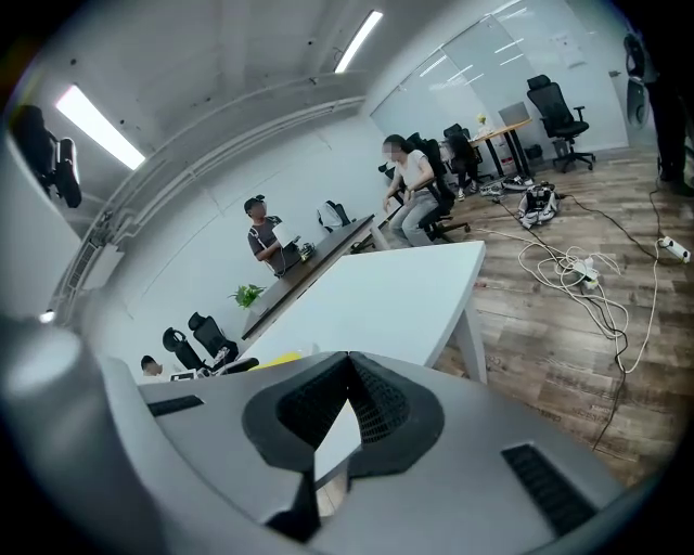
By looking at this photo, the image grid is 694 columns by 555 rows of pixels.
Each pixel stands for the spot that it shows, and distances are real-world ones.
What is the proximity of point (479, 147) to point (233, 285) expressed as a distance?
4.79 meters

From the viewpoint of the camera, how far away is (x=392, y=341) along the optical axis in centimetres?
24.1

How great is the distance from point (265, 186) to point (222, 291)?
6.582 ft

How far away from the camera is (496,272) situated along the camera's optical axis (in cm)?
103.2

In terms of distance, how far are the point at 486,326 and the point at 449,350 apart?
0.967 feet

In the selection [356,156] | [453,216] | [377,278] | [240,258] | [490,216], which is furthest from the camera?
[356,156]

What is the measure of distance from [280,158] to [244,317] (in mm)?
3046

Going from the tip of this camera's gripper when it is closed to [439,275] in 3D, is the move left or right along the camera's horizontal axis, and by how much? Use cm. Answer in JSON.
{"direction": "right", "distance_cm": 18.3}

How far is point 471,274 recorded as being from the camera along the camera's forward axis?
240 mm

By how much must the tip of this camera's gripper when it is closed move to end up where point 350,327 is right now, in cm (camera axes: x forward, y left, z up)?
(22.6, -1.5, -6.7)

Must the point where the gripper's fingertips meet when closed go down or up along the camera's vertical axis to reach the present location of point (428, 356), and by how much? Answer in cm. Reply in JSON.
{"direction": "down", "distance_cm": 5.8}

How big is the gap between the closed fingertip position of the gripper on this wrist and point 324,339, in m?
0.27

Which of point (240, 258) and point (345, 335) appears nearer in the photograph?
point (345, 335)

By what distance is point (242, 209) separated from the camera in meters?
2.48

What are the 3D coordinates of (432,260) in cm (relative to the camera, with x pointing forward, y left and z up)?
(33.4, -18.7, 2.3)

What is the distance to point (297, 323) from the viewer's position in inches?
20.08

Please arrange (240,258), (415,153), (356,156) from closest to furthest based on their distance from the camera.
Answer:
(415,153) < (240,258) < (356,156)

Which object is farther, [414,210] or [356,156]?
[356,156]

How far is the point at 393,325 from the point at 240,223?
308.7 cm

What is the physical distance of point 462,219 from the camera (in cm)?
184.7

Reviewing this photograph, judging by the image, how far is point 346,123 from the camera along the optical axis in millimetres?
3054

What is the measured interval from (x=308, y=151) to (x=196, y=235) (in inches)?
103.33

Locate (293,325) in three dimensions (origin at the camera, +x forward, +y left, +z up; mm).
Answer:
(516, 178, -183)

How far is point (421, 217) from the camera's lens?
140.5 cm

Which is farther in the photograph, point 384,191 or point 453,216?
point 384,191

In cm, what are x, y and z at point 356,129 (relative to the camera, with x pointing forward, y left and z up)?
(316.1, -22.5, 335.5)

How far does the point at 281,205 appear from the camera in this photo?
2752mm
